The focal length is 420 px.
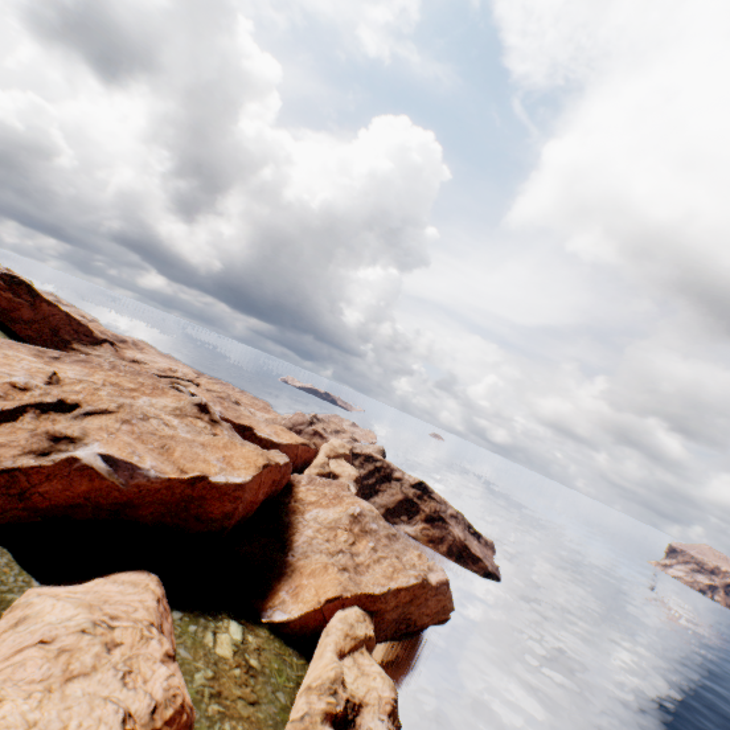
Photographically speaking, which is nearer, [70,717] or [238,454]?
[70,717]

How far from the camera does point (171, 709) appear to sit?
19975mm

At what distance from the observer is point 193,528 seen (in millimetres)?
42214

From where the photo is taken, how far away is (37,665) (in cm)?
1916

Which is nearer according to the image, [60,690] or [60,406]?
[60,690]

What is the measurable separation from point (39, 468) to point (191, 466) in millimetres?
12163

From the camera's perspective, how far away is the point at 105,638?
2178cm

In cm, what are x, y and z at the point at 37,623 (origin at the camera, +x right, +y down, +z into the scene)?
(-1633, 1289, 2142)

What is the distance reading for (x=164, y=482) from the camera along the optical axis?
3511cm

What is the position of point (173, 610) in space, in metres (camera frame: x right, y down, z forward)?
(-14.09, 18.05, 31.71)

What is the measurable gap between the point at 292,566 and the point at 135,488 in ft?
62.9

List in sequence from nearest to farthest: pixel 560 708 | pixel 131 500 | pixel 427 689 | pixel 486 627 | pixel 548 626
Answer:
pixel 131 500 < pixel 427 689 < pixel 560 708 < pixel 486 627 < pixel 548 626

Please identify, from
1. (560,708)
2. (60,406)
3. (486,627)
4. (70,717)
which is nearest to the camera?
(70,717)

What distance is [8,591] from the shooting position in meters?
24.0

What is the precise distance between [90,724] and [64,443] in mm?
20139

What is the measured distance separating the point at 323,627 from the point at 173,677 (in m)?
21.3

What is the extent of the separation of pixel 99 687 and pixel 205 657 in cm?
1178

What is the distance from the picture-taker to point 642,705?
190 ft

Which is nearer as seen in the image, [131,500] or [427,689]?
[131,500]

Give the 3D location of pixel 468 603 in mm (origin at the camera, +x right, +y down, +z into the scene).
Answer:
(15431, 35592, 64821)

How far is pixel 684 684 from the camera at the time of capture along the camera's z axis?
7094 cm

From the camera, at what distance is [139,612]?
2512 cm

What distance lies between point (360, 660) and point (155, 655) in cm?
1933
